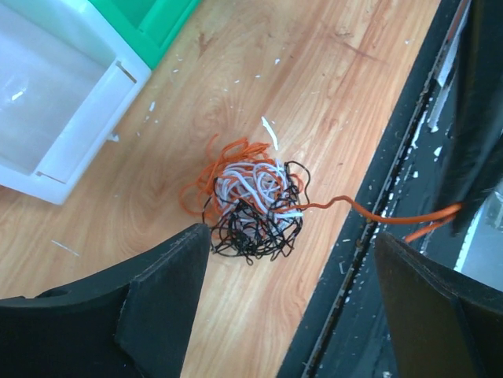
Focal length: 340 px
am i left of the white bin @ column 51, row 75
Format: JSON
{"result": false}
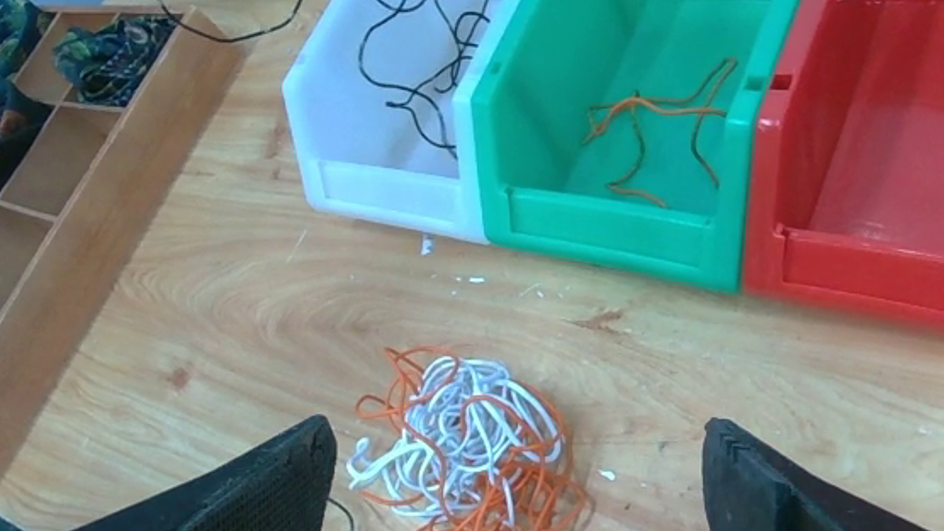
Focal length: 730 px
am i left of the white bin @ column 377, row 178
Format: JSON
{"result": false}
